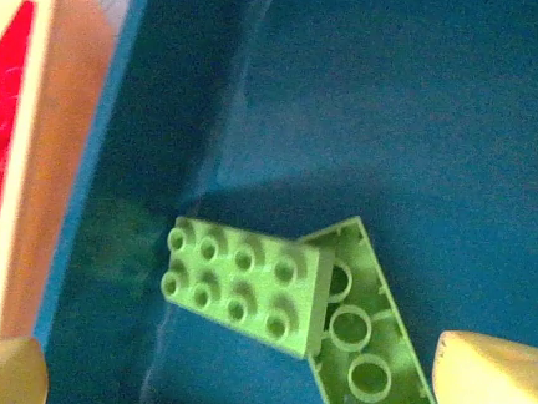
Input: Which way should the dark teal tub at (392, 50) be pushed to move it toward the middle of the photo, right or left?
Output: Left.
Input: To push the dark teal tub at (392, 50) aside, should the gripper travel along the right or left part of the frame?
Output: Right.
